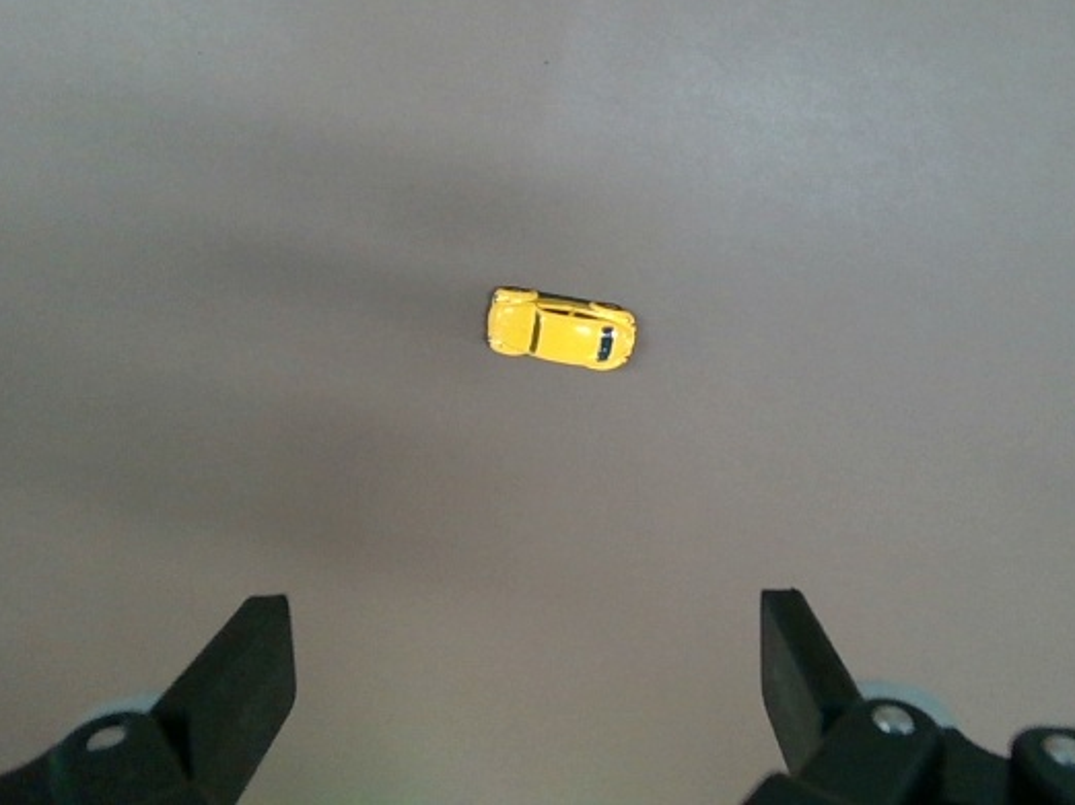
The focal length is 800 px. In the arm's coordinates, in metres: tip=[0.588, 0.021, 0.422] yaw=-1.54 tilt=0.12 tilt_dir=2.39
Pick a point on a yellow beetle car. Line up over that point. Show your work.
Yellow beetle car: pixel (546, 326)
Spot straight below the gripper: (610, 280)
Gap right in the image ≈ -0.043 m
Gap up in the image ≈ -0.026 m
Image right, in the arm's axes = (cos(yaw), sin(yaw)) = (cos(-1.54), sin(-1.54)) = (0.031, -1.000)
Image up, in the arm's axes = (-sin(yaw), cos(yaw)) = (1.000, 0.031)
Move = gap right · image right + gap up · image up = -0.043 · (0.031, -1.000) + (-0.026) · (1.000, 0.031) = (-0.027, 0.042) m
Target = tip + move = (0.588, 0.021) + (-0.027, 0.042) = (0.561, 0.063) m
Length of the move = √((-0.027)² + 0.042²) = 0.050 m
Lined up before the move (within 0.02 m)? 0.050 ≥ 0.02, so no
